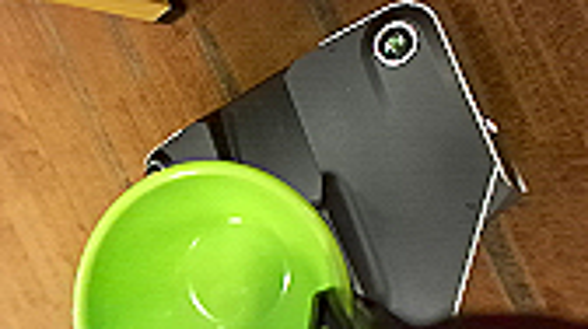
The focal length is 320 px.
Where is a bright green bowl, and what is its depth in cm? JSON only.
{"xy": [204, 250], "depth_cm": 17.4}
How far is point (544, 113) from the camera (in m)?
0.57
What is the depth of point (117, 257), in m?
0.15
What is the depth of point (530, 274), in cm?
65.3
